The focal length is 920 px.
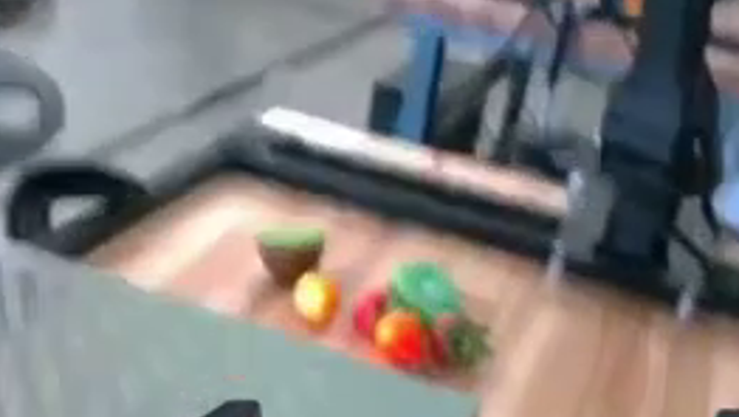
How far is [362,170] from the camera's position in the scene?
0.856 meters

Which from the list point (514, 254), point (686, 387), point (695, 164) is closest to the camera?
point (686, 387)

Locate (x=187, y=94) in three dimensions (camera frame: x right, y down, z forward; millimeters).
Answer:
(-729, -450, 3767)

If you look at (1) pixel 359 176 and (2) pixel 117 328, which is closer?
(2) pixel 117 328

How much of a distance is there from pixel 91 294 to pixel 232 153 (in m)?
0.515

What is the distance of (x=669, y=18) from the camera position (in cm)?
64.1

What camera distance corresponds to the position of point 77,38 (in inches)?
167.21

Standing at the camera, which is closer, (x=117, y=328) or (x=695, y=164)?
(x=117, y=328)

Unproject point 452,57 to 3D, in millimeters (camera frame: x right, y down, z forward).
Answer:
(178, -316, 1978)

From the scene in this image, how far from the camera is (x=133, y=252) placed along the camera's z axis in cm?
67.7

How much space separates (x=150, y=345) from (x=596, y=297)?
1.581 feet

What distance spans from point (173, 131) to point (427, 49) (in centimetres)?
175.1

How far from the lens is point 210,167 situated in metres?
0.817

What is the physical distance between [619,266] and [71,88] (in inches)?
128.39

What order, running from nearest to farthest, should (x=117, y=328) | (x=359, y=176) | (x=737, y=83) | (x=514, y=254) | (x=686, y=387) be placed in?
(x=117, y=328) → (x=686, y=387) → (x=514, y=254) → (x=359, y=176) → (x=737, y=83)

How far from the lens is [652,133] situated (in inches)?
26.89

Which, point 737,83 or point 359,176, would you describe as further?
point 737,83

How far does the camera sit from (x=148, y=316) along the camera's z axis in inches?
12.55

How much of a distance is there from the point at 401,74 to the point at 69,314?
2.165 m

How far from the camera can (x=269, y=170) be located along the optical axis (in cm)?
83.0

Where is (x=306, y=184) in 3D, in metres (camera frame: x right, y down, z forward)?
(-0.056, -0.020, 0.820)

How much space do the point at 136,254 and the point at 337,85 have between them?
349.1 cm

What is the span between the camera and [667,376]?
620 millimetres
